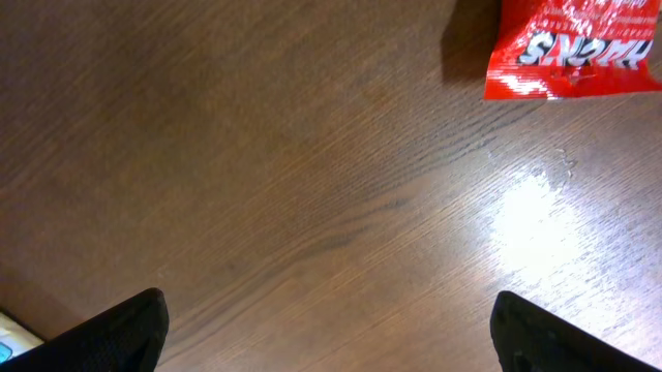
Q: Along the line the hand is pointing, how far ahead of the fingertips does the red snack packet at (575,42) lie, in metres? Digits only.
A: 0.142
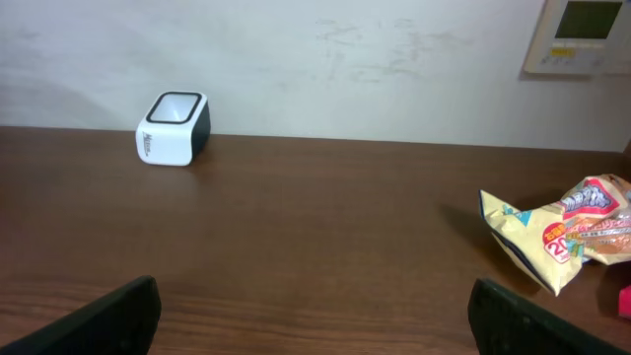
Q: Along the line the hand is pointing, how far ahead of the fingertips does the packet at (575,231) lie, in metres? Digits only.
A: 0.198
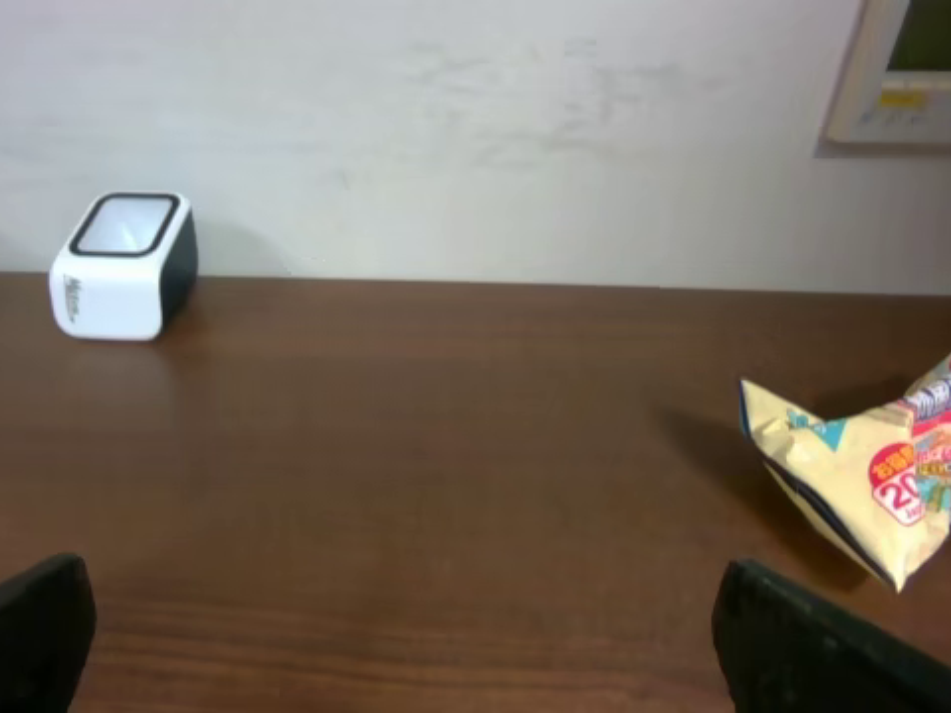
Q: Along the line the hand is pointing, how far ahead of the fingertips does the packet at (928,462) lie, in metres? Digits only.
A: 0.196
